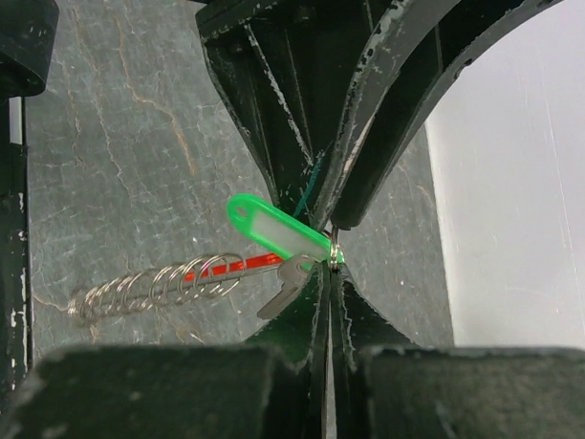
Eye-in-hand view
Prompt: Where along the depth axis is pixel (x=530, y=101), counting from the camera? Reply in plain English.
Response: The camera sees pixel (x=530, y=101) at a depth of 72.4 cm.

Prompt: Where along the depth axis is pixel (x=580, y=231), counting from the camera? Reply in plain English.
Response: The camera sees pixel (x=580, y=231) at a depth of 66.2 cm.

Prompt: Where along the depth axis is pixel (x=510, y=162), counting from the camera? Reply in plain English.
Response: The camera sees pixel (x=510, y=162) at a depth of 75.3 cm.

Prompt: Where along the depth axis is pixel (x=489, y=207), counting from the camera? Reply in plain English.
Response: The camera sees pixel (x=489, y=207) at a depth of 78.6 cm.

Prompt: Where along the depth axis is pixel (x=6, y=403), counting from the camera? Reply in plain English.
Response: The camera sees pixel (x=6, y=403) at a depth of 37.3 cm.

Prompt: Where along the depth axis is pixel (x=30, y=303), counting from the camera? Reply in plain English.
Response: The camera sees pixel (x=30, y=303) at a depth of 39.7 cm.

